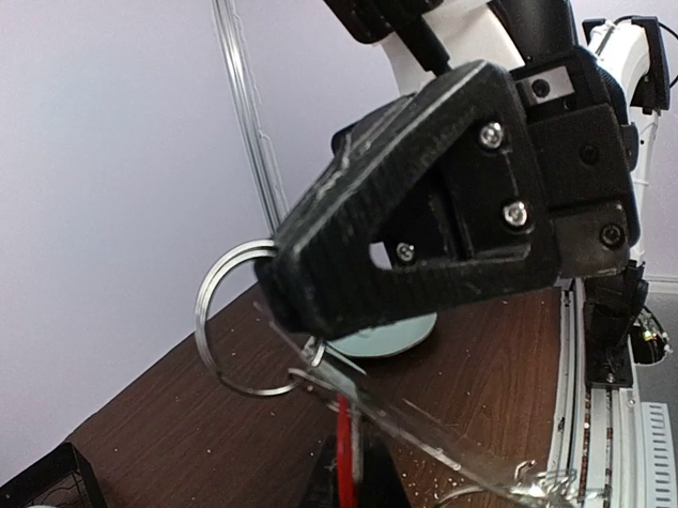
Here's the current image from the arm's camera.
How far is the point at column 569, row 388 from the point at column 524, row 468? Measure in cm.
Approximately 14.1 cm.

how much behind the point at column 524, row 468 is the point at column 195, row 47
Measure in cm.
Approximately 40.3 cm.

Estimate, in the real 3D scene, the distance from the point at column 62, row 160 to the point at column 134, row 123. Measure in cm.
Approximately 16.9 cm.

